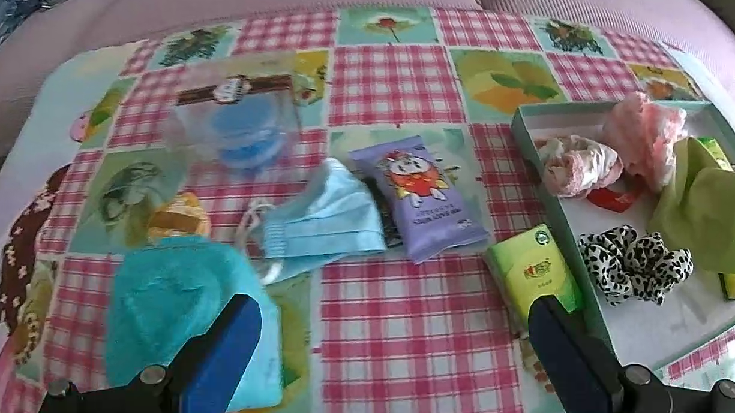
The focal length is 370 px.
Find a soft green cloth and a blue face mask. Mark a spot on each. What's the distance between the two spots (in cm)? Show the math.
Soft green cloth: pixel (701, 213), depth: about 23.0 cm
Blue face mask: pixel (332, 221), depth: about 23.9 cm
Difference across the image: about 30.1 cm
Depth difference = 23.9 - 23.0 = 0.9 cm
Total distance = sqrt(difference across the image^2 + depth difference^2) = sqrt(30.1^2 + 0.9^2) = 30.1 cm
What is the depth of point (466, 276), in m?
0.242
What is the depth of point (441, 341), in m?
0.219
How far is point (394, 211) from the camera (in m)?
0.246
